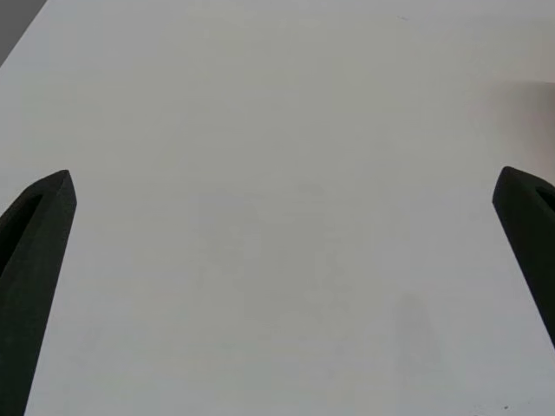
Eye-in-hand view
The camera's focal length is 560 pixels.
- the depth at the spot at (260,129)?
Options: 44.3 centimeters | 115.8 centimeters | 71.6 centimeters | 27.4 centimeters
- 44.3 centimeters
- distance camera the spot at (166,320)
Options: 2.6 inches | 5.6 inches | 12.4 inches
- 12.4 inches
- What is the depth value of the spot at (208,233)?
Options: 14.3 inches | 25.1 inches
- 14.3 inches
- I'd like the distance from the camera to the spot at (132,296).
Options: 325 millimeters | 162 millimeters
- 325 millimeters
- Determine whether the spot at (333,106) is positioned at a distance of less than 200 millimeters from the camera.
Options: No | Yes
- No
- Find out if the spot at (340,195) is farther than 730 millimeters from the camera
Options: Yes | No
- No
